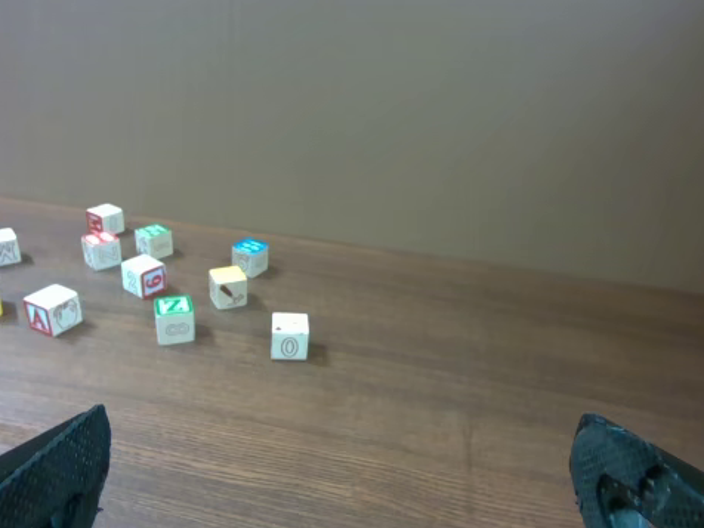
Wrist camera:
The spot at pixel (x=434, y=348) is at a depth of 44 centimeters.
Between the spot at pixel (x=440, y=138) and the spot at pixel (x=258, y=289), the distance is 28 centimeters.
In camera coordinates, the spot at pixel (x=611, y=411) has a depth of 39 centimeters.
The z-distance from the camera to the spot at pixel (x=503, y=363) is 44 centimeters.
